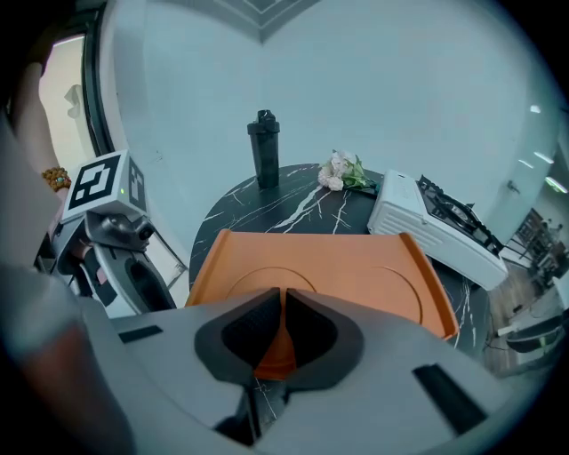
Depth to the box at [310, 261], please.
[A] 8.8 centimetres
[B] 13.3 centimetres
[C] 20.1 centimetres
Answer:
B
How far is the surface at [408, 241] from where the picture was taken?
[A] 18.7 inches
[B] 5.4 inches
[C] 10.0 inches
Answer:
B
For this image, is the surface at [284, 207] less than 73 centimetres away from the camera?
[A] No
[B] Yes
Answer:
B
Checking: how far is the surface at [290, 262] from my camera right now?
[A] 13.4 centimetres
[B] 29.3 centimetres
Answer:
A
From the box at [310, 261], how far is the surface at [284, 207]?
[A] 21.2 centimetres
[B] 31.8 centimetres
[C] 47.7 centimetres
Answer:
A
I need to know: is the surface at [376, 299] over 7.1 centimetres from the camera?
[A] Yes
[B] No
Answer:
A
